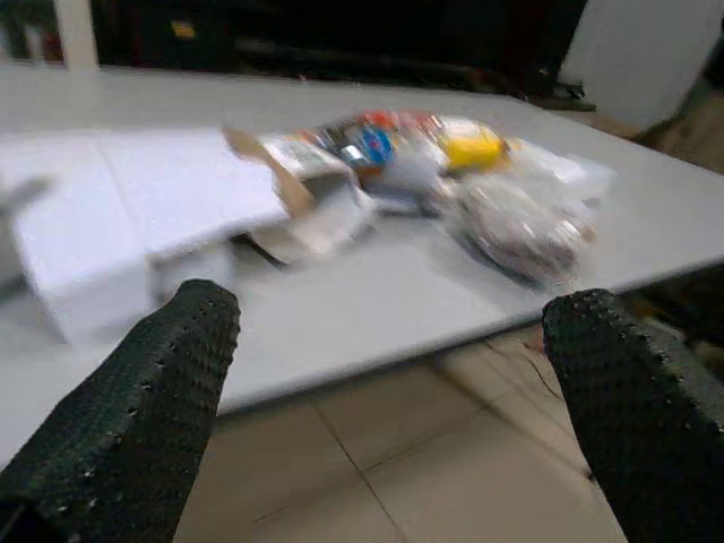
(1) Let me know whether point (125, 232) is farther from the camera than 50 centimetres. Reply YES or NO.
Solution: NO
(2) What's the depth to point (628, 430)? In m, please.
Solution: 0.073 metres
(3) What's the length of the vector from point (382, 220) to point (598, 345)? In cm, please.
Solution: 33.5 centimetres
